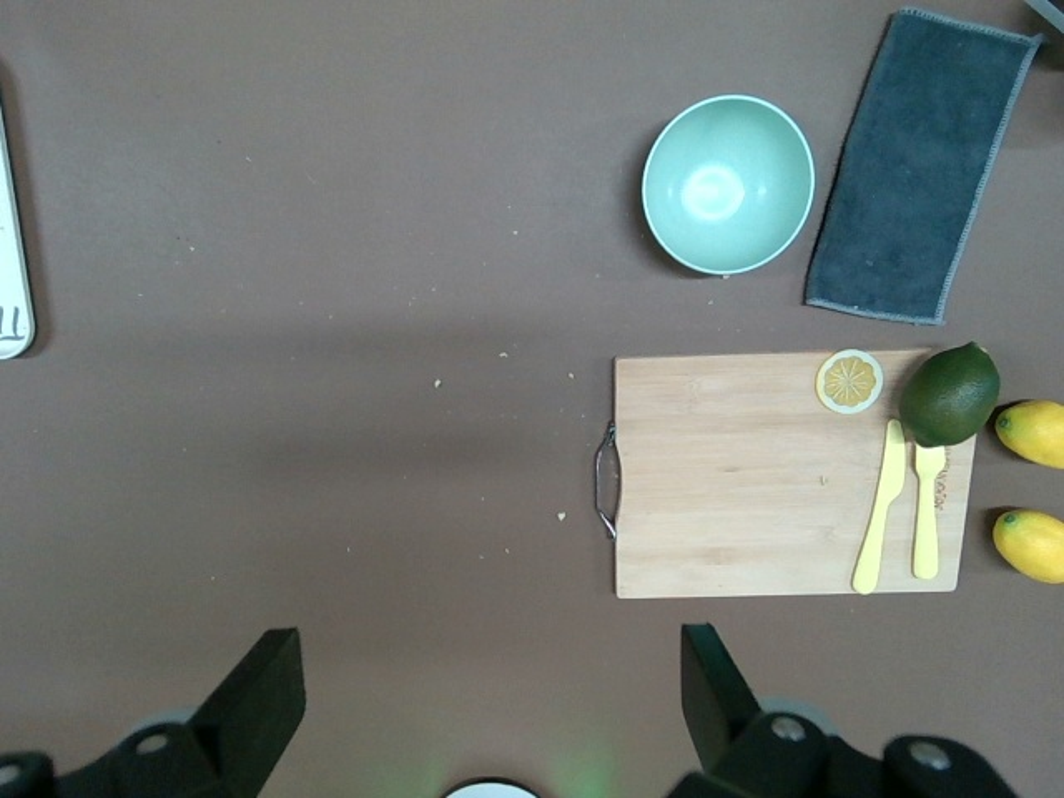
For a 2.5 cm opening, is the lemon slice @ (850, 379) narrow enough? no
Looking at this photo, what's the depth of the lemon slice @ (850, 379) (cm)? approximately 56.6 cm
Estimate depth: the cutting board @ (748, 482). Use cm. approximately 59.3 cm
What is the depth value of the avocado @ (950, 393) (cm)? approximately 51.1 cm
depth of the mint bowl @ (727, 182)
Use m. approximately 0.533 m
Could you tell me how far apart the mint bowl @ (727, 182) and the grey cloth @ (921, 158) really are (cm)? approximately 16.4 cm
